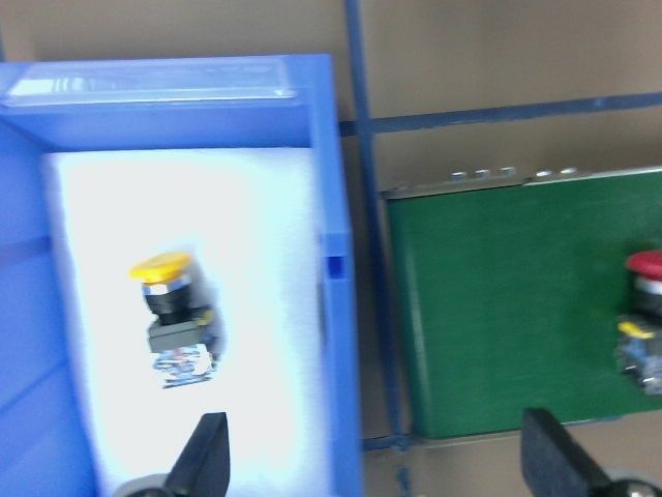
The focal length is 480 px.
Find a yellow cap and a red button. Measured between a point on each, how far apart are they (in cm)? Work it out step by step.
Yellow cap: pixel (163, 268), depth: about 28.2 cm
Red button: pixel (644, 263), depth: about 27.0 cm
Offset in the image plane: about 27.5 cm
Depth offset = 28.2 - 27.0 = 1.2 cm
Distance = sqrt(offset in the image plane^2 + depth offset^2) = sqrt(27.5^2 + 1.2^2) = 27.5 cm
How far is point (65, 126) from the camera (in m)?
0.277
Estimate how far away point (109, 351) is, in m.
0.322
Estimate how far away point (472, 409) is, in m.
0.291
